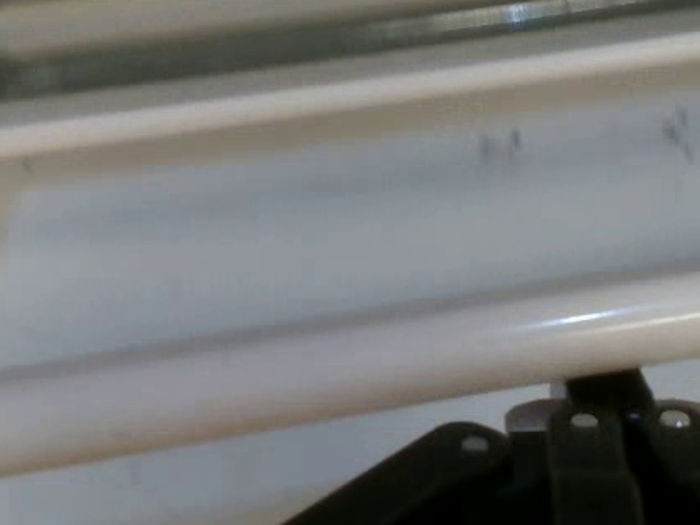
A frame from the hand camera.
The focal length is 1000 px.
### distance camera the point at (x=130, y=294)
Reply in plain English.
The distance between the lens and the point at (x=130, y=294) is 36.1 centimetres.

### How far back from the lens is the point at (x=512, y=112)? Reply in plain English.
Relative to the camera, the point at (x=512, y=112) sits at a depth of 39.6 centimetres.

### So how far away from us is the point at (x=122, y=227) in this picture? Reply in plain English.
Measured from the camera, the point at (x=122, y=227) is 37.8 centimetres away.

